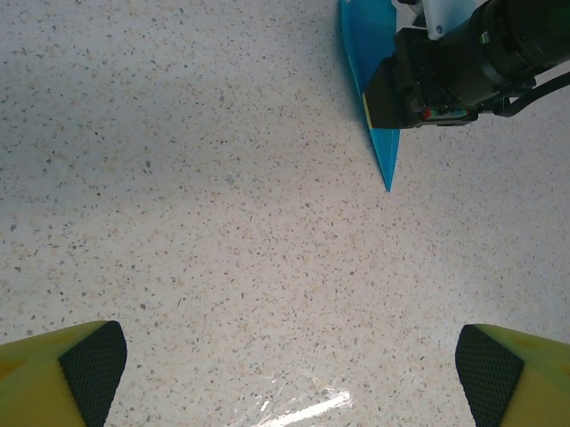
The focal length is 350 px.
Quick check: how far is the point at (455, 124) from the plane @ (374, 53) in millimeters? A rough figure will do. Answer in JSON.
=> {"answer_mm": 124}
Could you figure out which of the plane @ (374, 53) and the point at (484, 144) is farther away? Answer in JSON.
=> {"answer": "point at (484, 144)"}
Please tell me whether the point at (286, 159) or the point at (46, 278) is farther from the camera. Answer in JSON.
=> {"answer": "point at (286, 159)"}
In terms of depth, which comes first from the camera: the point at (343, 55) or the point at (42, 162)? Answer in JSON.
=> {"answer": "point at (42, 162)"}
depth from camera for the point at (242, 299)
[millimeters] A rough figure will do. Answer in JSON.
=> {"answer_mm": 273}
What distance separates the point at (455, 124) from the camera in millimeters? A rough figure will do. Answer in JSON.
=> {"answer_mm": 282}
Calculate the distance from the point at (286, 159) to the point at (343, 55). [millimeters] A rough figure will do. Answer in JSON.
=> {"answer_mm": 140}
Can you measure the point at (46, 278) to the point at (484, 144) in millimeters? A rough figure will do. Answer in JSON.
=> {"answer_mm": 467}
